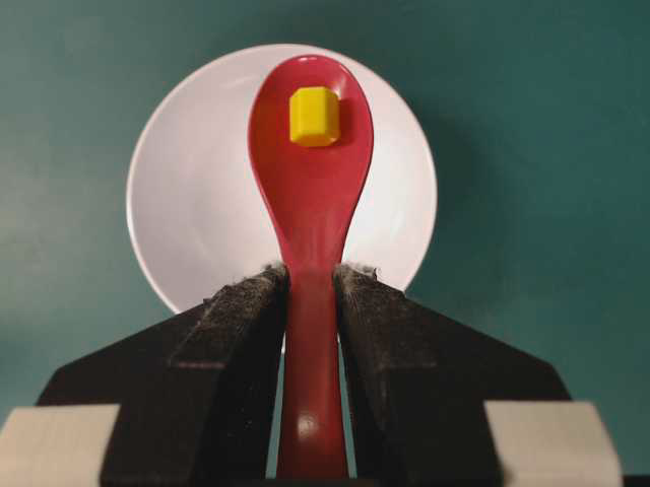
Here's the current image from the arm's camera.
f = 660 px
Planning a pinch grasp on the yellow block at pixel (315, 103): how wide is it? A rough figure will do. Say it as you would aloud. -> twelve millimetres
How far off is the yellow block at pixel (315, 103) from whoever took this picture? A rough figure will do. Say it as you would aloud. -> one hundred fifty-seven millimetres
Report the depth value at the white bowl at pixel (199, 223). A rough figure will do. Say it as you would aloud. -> three hundred fifty-five millimetres
